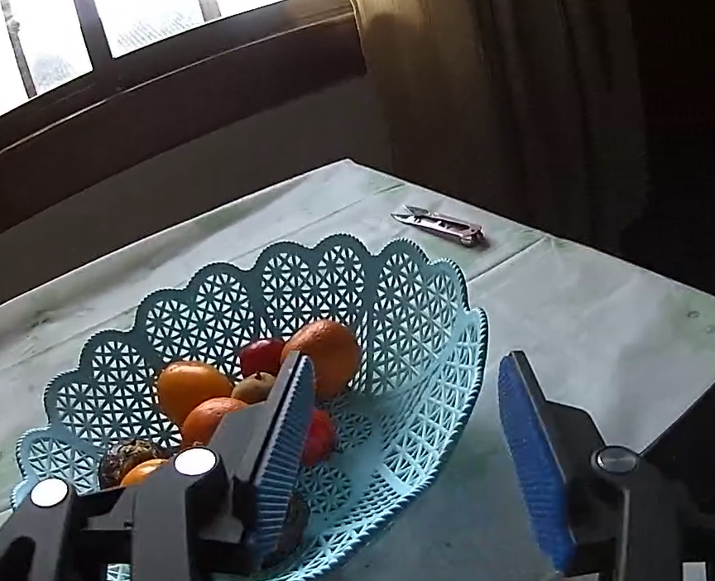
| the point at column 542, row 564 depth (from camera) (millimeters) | 146 |
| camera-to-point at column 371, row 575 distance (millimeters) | 164 |
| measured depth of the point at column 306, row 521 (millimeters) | 183 |
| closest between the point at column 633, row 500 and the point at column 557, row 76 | point at column 633, row 500 |
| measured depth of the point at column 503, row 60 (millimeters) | 740 |
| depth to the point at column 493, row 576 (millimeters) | 149 |
